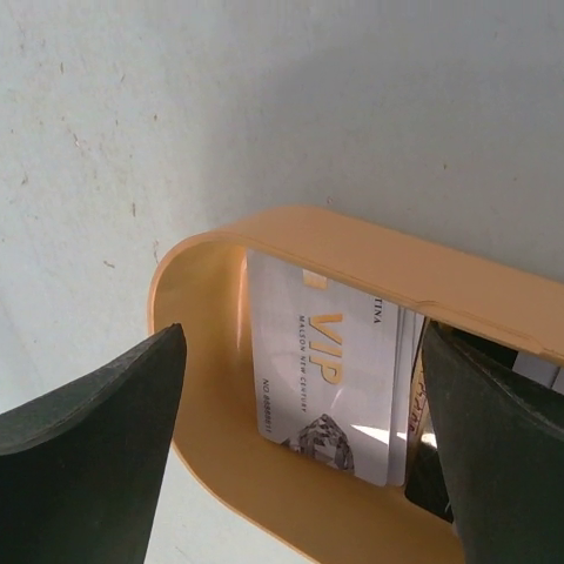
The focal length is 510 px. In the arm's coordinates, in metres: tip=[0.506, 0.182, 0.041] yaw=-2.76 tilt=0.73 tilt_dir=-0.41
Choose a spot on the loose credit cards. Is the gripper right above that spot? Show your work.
Loose credit cards: at (323, 376)
Spot straight below the gripper: (324, 323)
Error right in the picture ≈ -0.001 m
Error up in the picture ≈ -0.020 m
Picture right, in the arm's axes = (cos(yaw), sin(yaw)) = (cos(-2.76), sin(-2.76)) = (-0.928, -0.372)
Picture up, in the arm's axes = (-sin(yaw), cos(yaw)) = (0.372, -0.928)
Move = error right × picture right + error up × picture up = -0.001 × (-0.928, -0.372) + (-0.020) × (0.372, -0.928) = (-0.007, 0.019) m
New position = tip + move = (0.506, 0.182) + (-0.007, 0.019) = (0.499, 0.201) m
Length of the move = √((-0.007)² + 0.019²) = 0.02025 m
Lined up (within 0.02 m)? 0.02025 ≥ 0.02, so no
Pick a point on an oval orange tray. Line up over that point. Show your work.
Oval orange tray: at (511, 311)
Spot straight below the gripper: (324, 323)
Error right in the picture ≈ 0.057 m
Error up in the picture ≈ 0.026 m
Picture right, in the arm's axes = (cos(yaw), sin(yaw)) = (cos(-2.76), sin(-2.76)) = (-0.928, -0.372)
Picture up, in the arm's axes = (-sin(yaw), cos(yaw)) = (0.372, -0.928)
Move = error right × picture right + error up × picture up = 0.057 × (-0.928, -0.372) + 0.026 × (0.372, -0.928) = (-0.043, -0.045) m
New position = tip + move = (0.506, 0.182) + (-0.043, -0.045) = (0.463, 0.137) m
Length of the move = √((-0.043)² + (-0.045)²) = 0.062 m
Already lined up (within 0.02 m)? 0.062 ≥ 0.02, so no
